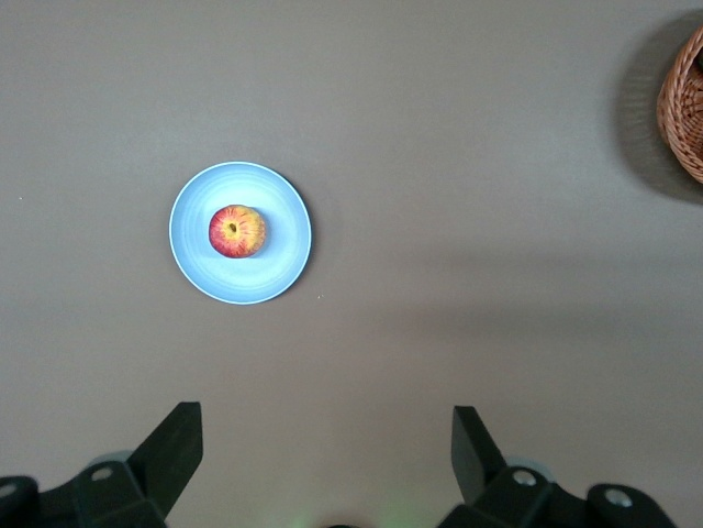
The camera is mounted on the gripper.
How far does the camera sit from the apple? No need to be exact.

approximately 55 centimetres

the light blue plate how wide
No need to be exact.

approximately 20 centimetres

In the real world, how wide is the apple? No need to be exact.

approximately 7 centimetres

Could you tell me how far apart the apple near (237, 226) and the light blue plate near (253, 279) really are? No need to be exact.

approximately 10 centimetres

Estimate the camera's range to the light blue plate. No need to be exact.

approximately 62 centimetres

